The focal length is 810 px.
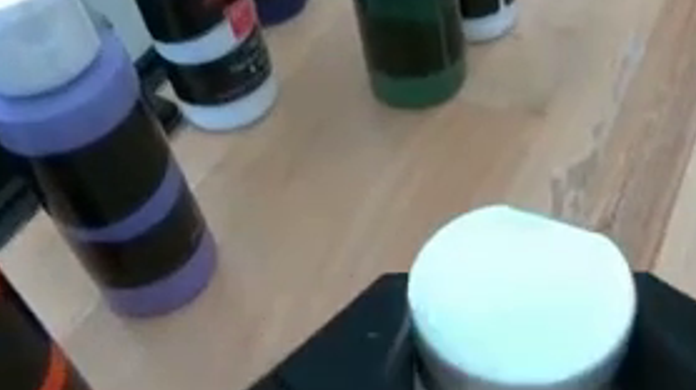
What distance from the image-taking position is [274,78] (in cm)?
28.0

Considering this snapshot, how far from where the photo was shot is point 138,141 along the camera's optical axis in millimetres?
193

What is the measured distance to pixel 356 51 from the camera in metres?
0.295

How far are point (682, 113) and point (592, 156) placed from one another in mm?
34

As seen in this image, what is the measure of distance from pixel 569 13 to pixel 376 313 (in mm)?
225

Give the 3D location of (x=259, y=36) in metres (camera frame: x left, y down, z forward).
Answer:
(0.028, -0.051, 0.264)

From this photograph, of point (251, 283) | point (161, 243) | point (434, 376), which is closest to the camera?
point (434, 376)

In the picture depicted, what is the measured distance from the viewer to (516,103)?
260 mm

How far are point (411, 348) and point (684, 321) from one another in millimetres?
30

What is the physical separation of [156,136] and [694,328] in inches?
5.73

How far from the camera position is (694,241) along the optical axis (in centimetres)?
21.0

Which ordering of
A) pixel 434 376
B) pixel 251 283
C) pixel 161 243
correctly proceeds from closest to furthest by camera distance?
pixel 434 376, pixel 161 243, pixel 251 283

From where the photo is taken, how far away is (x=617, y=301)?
9.0 centimetres

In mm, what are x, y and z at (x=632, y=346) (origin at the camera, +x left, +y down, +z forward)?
(-33, 17, 91)

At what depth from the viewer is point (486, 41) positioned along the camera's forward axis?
0.283 meters

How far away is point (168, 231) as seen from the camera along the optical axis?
211mm

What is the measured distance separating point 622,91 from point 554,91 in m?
0.022

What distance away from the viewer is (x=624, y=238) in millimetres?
215

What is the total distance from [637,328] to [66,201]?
5.57 inches

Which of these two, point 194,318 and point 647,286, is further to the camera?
point 194,318

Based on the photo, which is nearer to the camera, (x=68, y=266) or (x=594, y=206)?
(x=594, y=206)

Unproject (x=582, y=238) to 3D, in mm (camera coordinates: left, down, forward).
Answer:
(-29, 5, 97)
